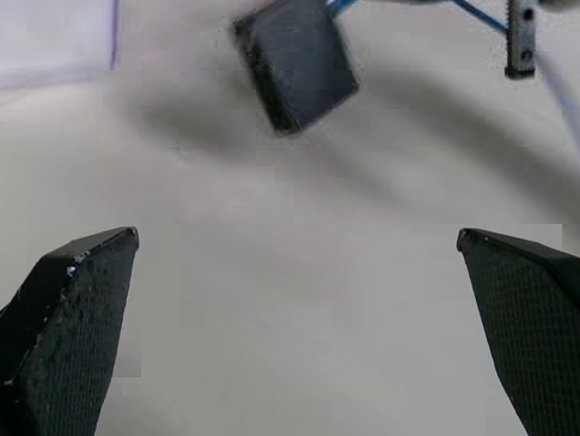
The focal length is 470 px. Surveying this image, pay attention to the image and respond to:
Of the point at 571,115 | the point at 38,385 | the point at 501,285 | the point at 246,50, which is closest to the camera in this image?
the point at 38,385

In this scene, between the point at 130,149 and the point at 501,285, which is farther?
the point at 130,149

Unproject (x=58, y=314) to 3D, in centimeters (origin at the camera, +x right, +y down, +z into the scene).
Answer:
(-3.2, 1.3, 6.3)

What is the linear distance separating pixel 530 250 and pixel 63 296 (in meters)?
0.075

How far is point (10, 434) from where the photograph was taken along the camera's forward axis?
0.183 ft

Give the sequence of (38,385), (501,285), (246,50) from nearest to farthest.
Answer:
(38,385) → (501,285) → (246,50)

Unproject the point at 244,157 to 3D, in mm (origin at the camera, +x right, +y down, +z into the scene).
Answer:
(-22, -28, 220)

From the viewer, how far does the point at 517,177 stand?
0.290 metres

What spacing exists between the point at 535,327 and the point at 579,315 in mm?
10

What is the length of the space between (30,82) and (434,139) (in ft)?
0.717

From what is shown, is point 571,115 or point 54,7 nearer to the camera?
point 54,7

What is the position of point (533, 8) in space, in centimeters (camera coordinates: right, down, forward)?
(12.6, -10.8, 24.7)

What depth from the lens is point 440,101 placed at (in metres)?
0.307

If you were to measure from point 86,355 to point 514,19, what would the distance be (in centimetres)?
26.6

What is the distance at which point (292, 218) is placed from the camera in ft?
0.681

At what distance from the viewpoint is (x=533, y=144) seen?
1.045 feet

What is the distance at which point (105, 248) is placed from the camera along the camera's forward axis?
0.264 ft

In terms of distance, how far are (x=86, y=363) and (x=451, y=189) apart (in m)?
0.225

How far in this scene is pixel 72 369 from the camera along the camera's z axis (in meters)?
0.067

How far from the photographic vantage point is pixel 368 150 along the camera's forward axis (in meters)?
0.252

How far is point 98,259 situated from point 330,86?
15.9 cm

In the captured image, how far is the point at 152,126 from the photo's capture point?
0.216 meters

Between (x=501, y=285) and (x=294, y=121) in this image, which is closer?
(x=501, y=285)
